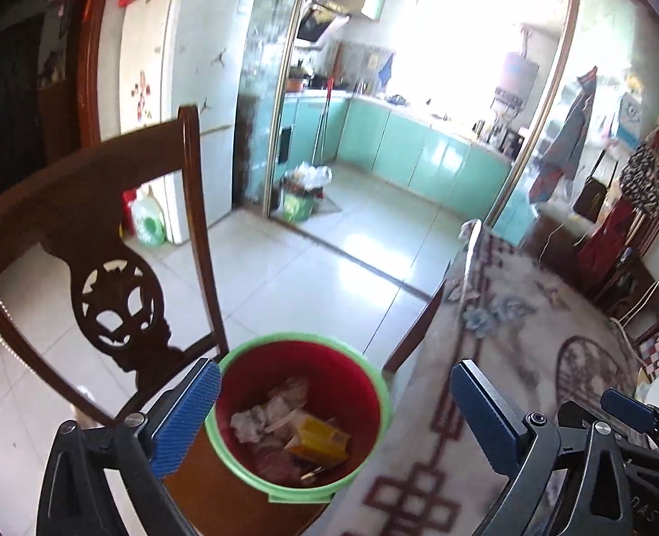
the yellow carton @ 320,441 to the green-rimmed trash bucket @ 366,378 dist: 15.0 centimetres
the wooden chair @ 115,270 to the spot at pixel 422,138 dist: 257.6 centimetres
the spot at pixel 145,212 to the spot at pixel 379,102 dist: 222.5 centimetres
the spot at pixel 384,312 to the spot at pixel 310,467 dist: 102.7 centimetres
